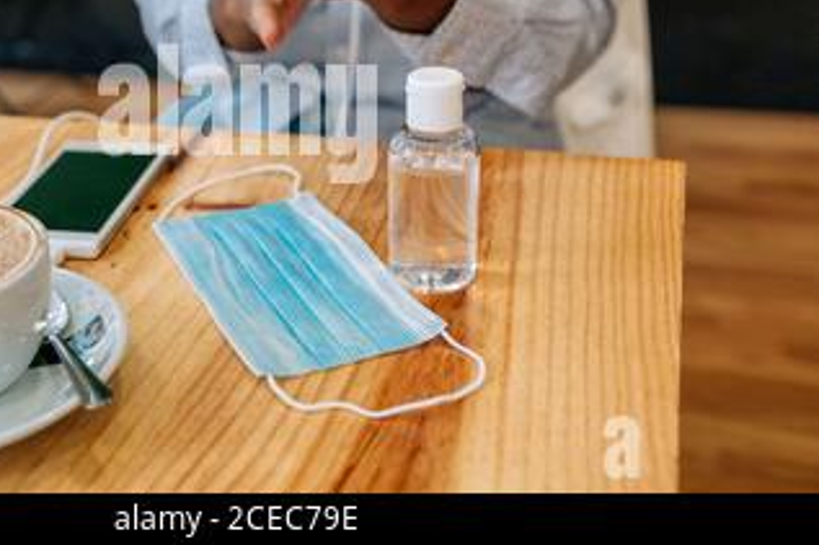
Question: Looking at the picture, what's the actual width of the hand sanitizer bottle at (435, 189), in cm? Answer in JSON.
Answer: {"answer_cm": 4.3}

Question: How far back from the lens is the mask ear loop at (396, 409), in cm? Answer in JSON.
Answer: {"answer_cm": 70.2}

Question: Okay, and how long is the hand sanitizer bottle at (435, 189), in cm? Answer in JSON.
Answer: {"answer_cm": 10.6}

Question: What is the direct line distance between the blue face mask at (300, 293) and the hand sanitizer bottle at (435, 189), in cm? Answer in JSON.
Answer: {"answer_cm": 8.6}

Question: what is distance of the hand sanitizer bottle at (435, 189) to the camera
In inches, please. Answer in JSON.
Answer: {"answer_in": 32.5}

